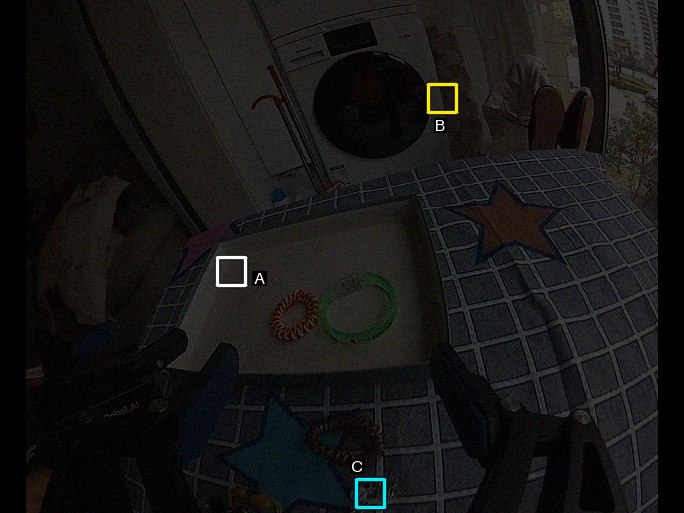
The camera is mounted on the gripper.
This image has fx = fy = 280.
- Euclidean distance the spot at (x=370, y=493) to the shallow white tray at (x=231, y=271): 332 millimeters.
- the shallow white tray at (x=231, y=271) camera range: 384 millimeters.
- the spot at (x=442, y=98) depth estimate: 1074 millimeters.
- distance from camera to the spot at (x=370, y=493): 147 millimeters.
